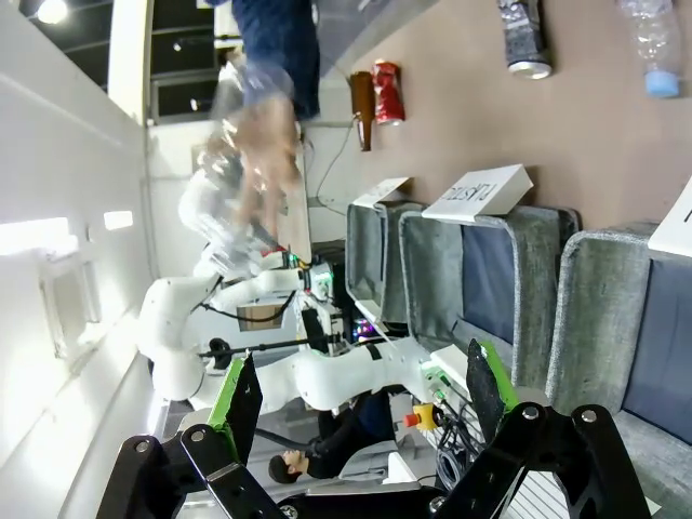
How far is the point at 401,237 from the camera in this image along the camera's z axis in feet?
2.036

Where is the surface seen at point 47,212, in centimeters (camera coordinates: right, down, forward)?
(-227.9, -41.2, 237.5)

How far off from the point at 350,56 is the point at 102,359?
11.652 ft

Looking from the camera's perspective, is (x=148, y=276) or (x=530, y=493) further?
(x=148, y=276)

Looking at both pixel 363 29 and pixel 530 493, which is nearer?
pixel 530 493

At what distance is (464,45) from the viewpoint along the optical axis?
0.523 m

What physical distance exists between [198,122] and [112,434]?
4590mm

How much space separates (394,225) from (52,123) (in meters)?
3.236

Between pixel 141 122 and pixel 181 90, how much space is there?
3.012ft

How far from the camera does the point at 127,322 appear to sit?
3.893m

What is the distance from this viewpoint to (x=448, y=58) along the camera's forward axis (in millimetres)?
573

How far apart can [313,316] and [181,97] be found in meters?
4.971

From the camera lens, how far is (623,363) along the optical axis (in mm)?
317

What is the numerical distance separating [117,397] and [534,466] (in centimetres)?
396.8

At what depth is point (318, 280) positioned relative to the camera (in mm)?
2070

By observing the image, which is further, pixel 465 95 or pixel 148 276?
pixel 148 276

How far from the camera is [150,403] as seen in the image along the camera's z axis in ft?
13.433

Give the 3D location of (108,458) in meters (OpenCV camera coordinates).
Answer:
(-2.000, 1.620, 2.617)

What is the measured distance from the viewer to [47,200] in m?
2.380

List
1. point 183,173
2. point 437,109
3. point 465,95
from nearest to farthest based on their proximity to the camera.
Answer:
1. point 465,95
2. point 437,109
3. point 183,173

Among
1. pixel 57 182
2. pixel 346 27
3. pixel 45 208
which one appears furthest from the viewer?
pixel 346 27

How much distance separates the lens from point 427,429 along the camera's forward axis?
1032 millimetres

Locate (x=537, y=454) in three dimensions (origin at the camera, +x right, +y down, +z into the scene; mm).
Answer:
(53, 52, 92)
